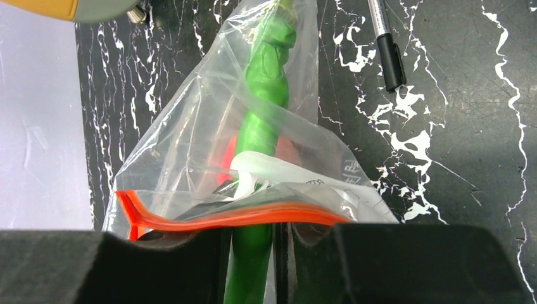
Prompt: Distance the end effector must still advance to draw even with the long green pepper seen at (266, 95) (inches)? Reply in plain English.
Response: Projected onto the approach axis, the distance from the fingertips to the long green pepper seen at (266, 95) comes to 0.7 in.

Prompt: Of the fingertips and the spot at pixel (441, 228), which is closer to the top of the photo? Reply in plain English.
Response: The fingertips are nearer the top of the photo than the spot at pixel (441, 228).

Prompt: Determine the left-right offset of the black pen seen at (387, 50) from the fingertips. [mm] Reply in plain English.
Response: Taken left-right from the claw, the black pen seen at (387, 50) is located 102 mm right.

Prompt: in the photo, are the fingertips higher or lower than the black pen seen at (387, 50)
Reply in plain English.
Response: The fingertips are lower in the photo.

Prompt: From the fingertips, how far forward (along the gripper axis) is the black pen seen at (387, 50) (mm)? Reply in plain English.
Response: Along the gripper's pointing direction, the black pen seen at (387, 50) lies ahead of the fingertips by 112 mm.

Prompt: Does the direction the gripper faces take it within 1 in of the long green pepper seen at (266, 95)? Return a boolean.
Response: False

